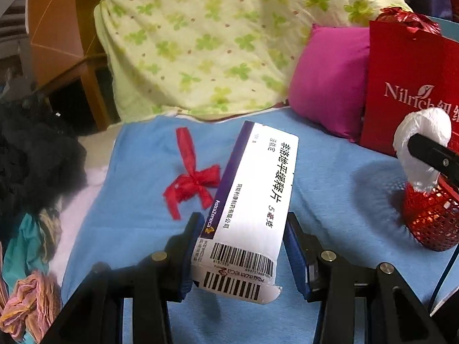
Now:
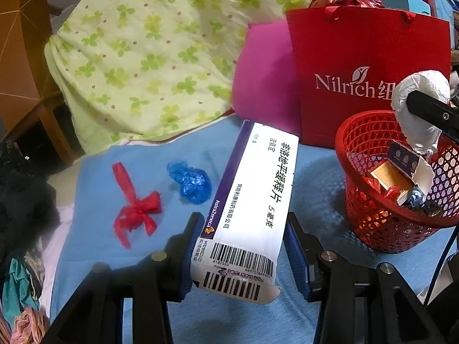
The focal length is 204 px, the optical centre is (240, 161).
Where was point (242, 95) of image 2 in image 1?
[302, 90]
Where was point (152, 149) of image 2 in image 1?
[200, 126]
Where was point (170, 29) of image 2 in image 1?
[230, 13]
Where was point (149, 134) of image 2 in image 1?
[198, 111]
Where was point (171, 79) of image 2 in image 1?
[224, 63]
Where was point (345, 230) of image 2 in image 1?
[400, 224]
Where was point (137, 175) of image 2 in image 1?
hidden
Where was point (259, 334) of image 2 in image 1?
hidden
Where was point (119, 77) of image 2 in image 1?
[171, 51]
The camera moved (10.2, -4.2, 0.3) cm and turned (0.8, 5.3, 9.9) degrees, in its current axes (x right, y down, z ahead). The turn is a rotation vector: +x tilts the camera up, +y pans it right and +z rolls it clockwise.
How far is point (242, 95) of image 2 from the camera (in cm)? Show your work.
Match in image 1: (302, 90)
Lens distortion: too large to triangulate
Depth by eye ≈ 62.8 cm
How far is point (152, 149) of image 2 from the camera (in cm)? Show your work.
Match in image 1: (200, 126)
Lens distortion: too large to triangulate
Depth by eye ≈ 73.1 cm
